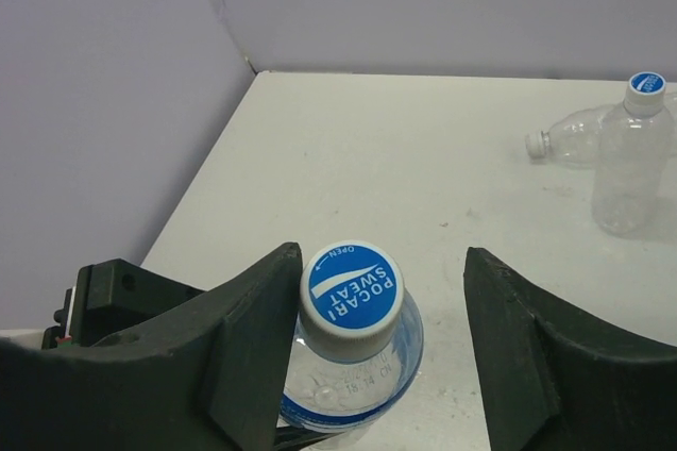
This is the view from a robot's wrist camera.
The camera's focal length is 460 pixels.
Operator: Would a small pan to the left move the plain bottle at (637, 126) closer to the edge of the picture? Return JSON.
Robot: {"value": "yes"}
Operator: If a robot sorting these two by position mixed up its rule and ordered them right-to-left instead of left-to-right, which comes first, the blue-labelled bottle at (358, 333) or the plain bottle at (637, 126)? Return JSON.
Robot: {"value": "the plain bottle"}
